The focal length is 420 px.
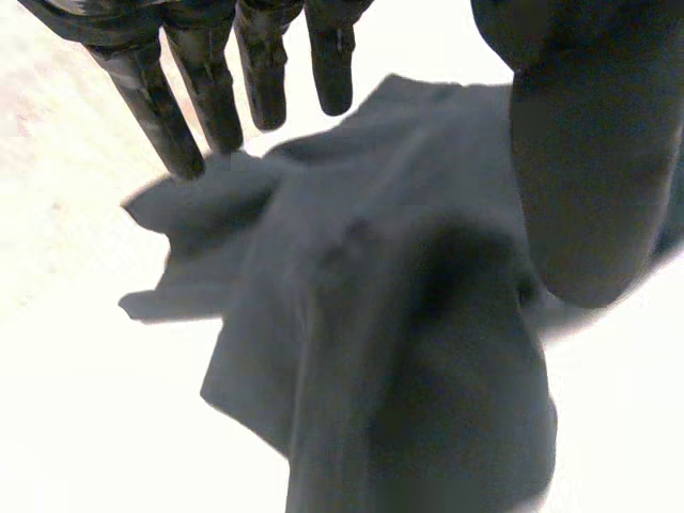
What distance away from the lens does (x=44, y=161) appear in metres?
0.589

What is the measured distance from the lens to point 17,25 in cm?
54.0

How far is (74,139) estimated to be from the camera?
60.2 cm

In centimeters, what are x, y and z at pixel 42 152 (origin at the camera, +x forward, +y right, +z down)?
(58.6, -42.4, -15.2)

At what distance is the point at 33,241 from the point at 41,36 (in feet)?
0.915

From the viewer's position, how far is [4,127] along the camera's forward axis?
0.557 metres

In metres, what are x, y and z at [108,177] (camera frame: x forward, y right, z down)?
(0.637, -0.358, -0.126)

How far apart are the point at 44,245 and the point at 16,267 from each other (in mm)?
48

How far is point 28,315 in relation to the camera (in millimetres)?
609

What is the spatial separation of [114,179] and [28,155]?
0.359 ft

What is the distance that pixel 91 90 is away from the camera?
0.599 meters

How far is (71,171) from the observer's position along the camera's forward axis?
1.998ft

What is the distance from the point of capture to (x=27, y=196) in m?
0.588

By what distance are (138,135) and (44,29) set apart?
0.548ft

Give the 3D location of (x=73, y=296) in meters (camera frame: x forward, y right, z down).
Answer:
(0.583, -0.378, 0.051)

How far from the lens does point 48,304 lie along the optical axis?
2.001 ft

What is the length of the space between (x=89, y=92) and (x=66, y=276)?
0.276 metres

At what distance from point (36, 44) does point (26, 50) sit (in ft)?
0.052
